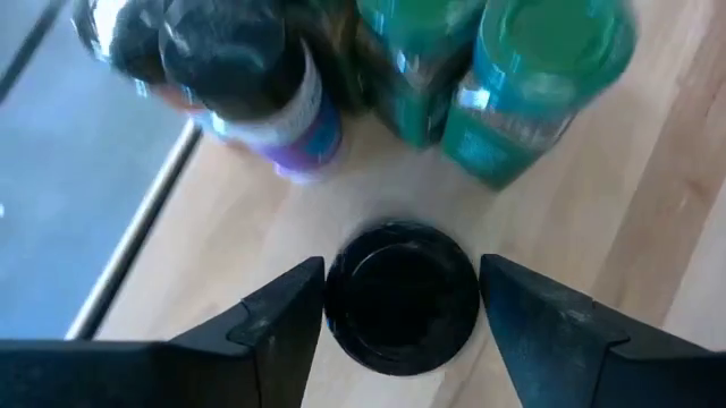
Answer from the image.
> Does pointing the jaws straight at the green-lidded jar seen at 495,142 require an upward or a downward shift in the gripper camera image?
Needs to go up.
> Report the distance the green-lidded jar seen at 495,142 lies ahead of the fingertips along the gripper's heading.
Roughly 1.8 in ahead of the tips.
> Quick one: lateral offset from the jaws to the green-lidded jar seen at 495,142?
Looks like 1.6 in right.
